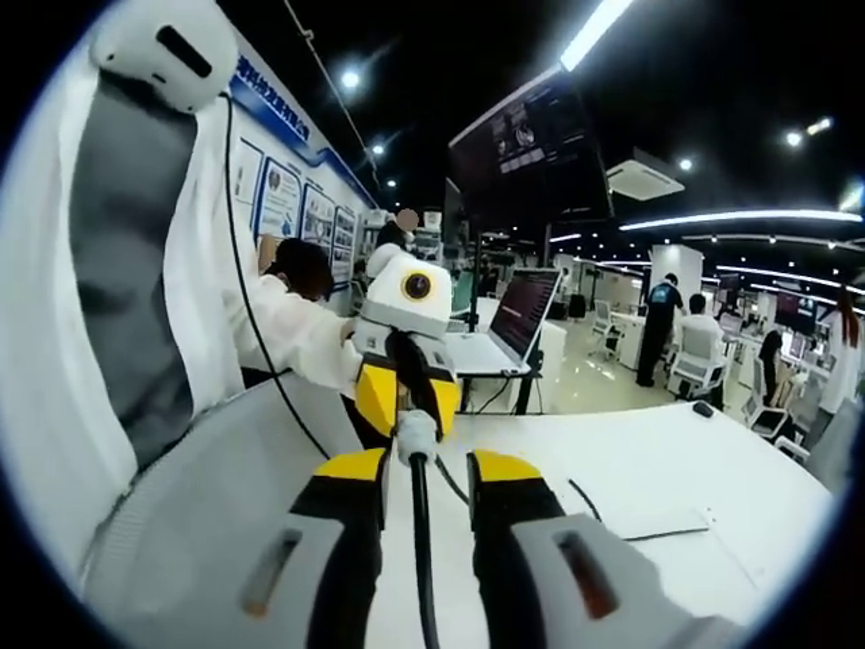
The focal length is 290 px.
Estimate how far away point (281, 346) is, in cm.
29.7
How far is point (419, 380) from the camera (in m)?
0.196
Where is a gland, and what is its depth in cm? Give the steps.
Location: (415, 436)
Edges: (397, 438), (435, 435)
Size in the image = √((435 − 397)² + (438 − 435)²) = 38 px
Actual size ≈ 1.8 cm
Distance from the camera = focal length × actual size ÷ size in the image = 290 × 1.8 ÷ 38 = 13.7 cm
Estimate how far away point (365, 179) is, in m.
3.573
